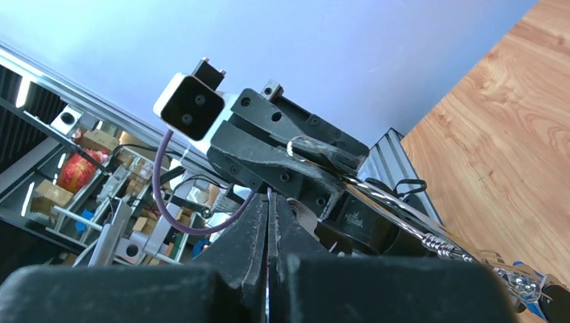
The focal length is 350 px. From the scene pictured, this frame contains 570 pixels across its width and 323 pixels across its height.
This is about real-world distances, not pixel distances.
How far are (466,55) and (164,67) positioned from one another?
1.861 feet

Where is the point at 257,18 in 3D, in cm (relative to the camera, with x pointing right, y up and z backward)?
(-5.1, 25.9, -61.9)

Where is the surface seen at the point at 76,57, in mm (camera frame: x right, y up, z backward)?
(-415, 207, -664)

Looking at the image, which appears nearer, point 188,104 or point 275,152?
point 275,152

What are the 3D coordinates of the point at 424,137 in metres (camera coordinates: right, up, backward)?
(0.244, 0.042, -0.616)

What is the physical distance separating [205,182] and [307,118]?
1.805ft

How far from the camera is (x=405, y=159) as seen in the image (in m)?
0.630

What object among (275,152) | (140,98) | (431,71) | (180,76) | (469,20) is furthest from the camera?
(140,98)

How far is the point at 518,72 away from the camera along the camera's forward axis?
1.645 feet

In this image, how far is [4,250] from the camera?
3.910 metres

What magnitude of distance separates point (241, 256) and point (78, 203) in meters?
4.771

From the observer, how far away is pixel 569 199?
354 mm

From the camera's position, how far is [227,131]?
0.811ft

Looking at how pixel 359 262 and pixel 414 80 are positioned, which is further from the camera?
pixel 414 80

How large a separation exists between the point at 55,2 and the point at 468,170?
751 mm

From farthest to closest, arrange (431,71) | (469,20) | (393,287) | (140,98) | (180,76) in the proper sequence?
(140,98), (431,71), (469,20), (180,76), (393,287)

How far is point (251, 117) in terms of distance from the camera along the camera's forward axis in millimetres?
242

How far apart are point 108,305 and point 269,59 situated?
2.171ft

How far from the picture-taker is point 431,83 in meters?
0.670

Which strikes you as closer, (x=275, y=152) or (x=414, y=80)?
(x=275, y=152)

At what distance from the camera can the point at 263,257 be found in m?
0.082

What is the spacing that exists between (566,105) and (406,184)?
0.720 ft

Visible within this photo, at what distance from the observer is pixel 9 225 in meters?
3.973
